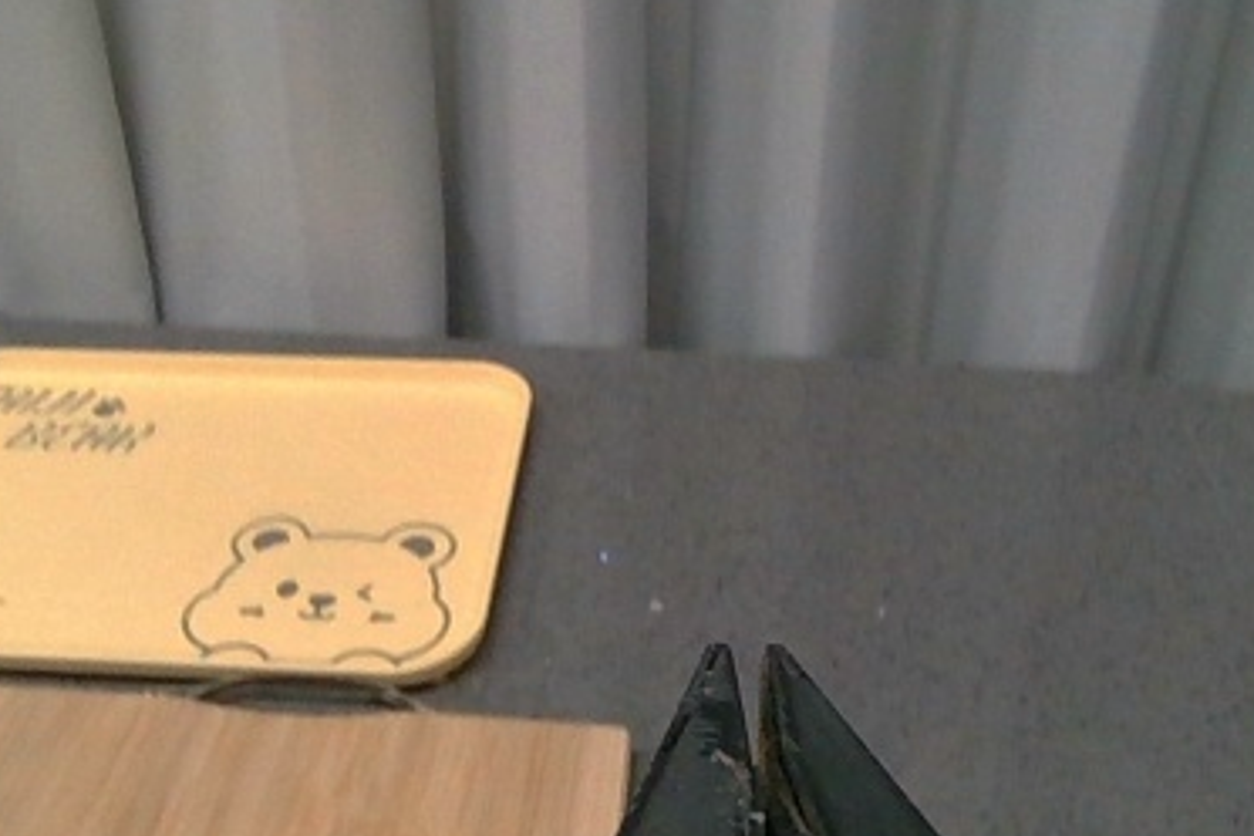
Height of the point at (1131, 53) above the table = 17 centimeters
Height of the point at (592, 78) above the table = 15 centimeters
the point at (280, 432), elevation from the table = 0 centimeters
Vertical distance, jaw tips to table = 28 centimeters
